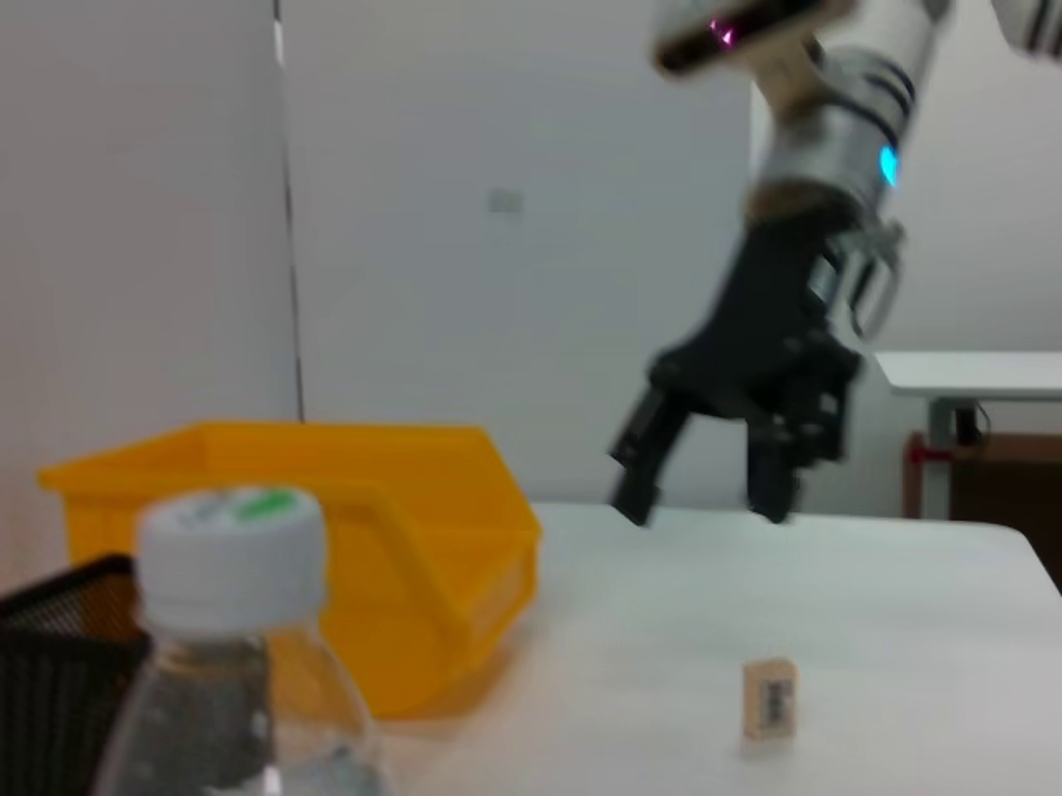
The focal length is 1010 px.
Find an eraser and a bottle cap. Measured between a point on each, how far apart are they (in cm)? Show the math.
Eraser: pixel (767, 698), depth: about 43.8 cm
Bottle cap: pixel (229, 538), depth: about 16.4 cm
Difference in the image plane: about 18.6 cm
Depth difference = 43.8 - 16.4 = 27.4 cm
Total distance = sqrt(difference in the image plane^2 + depth difference^2) = sqrt(18.6^2 + 27.4^2) = 33.1 cm
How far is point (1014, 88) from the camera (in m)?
2.418
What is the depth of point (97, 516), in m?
0.486
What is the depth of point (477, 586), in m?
0.475
